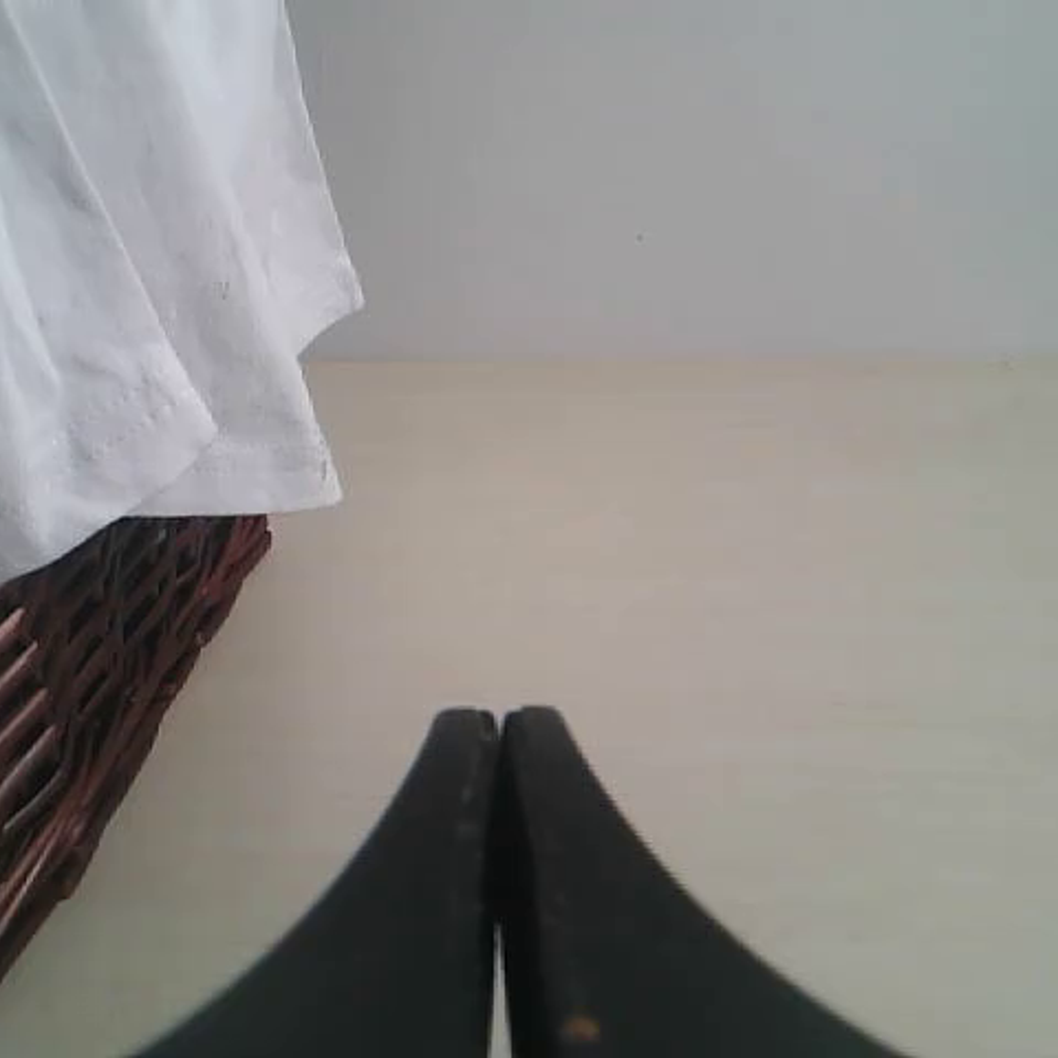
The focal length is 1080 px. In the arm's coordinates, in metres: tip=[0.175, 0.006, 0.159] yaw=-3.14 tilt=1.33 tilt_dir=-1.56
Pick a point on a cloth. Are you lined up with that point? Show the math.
Cloth: pixel (69, 263)
Going straight down, the gripper lands: below the picture
Gap right in the picture: about -0.086 m
Gap up in the picture: about 0.124 m
Picture right, in the arm's axes = (cos(yaw), sin(yaw)) = (cos(-3.14), sin(-3.14)) = (-1.000, -0.002)
Picture up, in the arm's axes = (-sin(yaw), cos(yaw)) = (0.002, -1.000)
Move = gap right * picture right + gap up * picture up = -0.086 * (-1.000, -0.002) + 0.124 * (0.002, -1.000) = (0.086, -0.124) m
New position = tip + move = (0.175, 0.006) + (0.086, -0.124) = (0.261, -0.118) m
Distance to move = sqrt(0.086^2 + (-0.124)^2) = 0.151 m
Lined up (within 0.02 m)? 0.151 >= 0.02, so no
